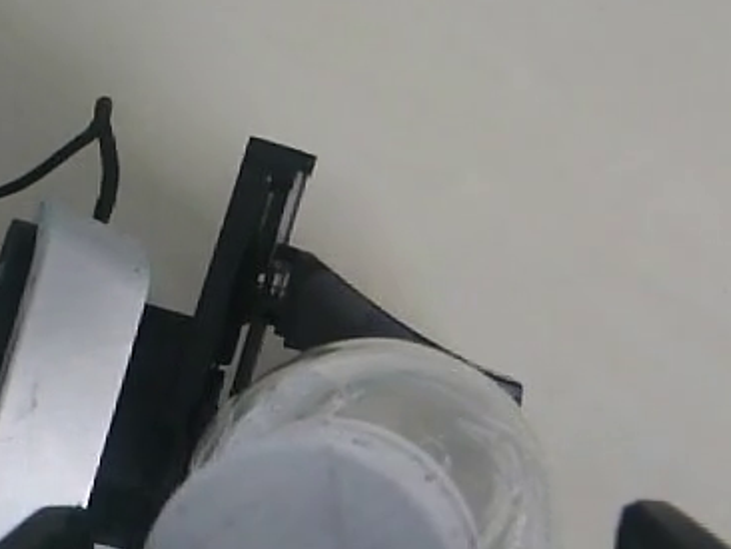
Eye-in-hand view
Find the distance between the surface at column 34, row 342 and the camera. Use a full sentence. The distance from the camera to the surface at column 34, row 342 comes out to 18.1 centimeters.
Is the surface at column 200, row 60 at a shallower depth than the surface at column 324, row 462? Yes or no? no
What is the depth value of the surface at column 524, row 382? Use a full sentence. The photo places the surface at column 524, row 382 at a depth of 34.3 centimeters.
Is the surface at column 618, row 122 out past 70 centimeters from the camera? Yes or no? no
